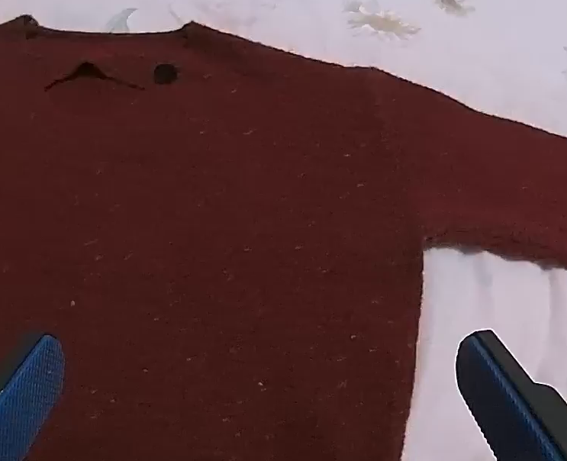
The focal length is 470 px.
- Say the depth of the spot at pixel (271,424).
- Approximately 10.2 in.
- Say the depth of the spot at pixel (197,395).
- Approximately 10.3 in.
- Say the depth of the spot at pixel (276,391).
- Approximately 10.6 in.
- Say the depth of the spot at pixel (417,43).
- Approximately 17.6 in.
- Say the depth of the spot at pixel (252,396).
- Approximately 10.4 in.
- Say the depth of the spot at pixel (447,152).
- Approximately 14.7 in.
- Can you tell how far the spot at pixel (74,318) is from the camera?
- Approximately 10.6 in.
